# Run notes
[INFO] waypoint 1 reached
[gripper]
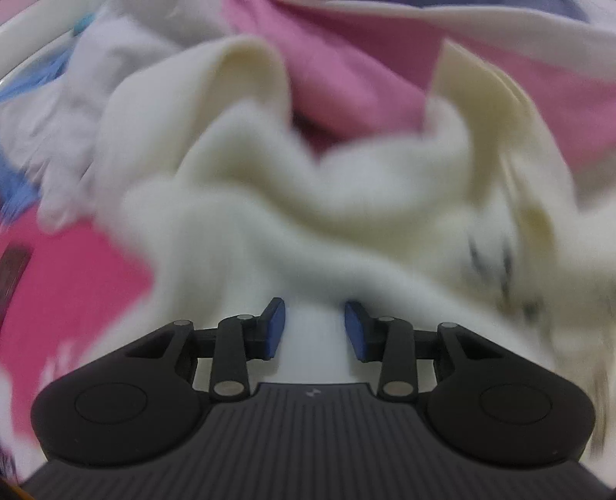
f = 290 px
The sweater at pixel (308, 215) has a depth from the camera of 4.9 inches.
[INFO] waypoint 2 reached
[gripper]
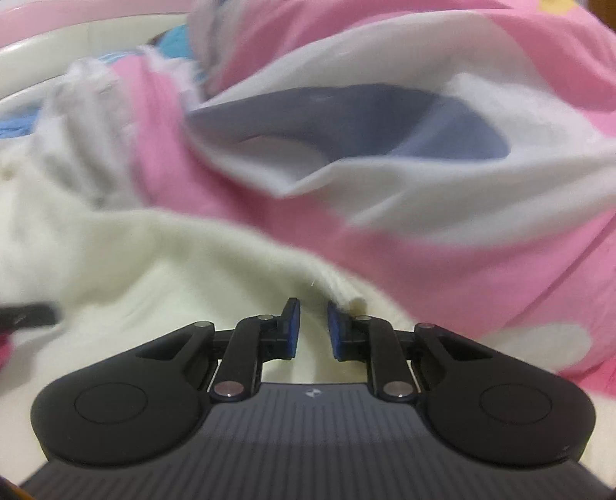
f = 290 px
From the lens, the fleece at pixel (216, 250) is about 5.7 inches away.
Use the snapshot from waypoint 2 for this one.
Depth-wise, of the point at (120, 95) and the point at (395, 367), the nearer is the point at (395, 367).
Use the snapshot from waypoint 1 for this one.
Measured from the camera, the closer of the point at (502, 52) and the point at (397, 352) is the point at (397, 352).
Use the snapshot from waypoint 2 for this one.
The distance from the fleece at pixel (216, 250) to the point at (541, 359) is 7.6 inches.
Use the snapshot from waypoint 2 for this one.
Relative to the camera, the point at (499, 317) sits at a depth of 4.5 inches.
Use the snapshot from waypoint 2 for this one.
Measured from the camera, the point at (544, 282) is 4.1 inches away.
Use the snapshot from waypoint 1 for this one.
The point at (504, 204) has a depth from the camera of 4.1 inches.
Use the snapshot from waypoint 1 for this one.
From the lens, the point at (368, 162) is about 4.9 inches away.
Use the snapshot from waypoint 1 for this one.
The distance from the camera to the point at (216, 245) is 4.9 inches.
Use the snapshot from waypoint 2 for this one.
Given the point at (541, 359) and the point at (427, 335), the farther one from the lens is the point at (541, 359).
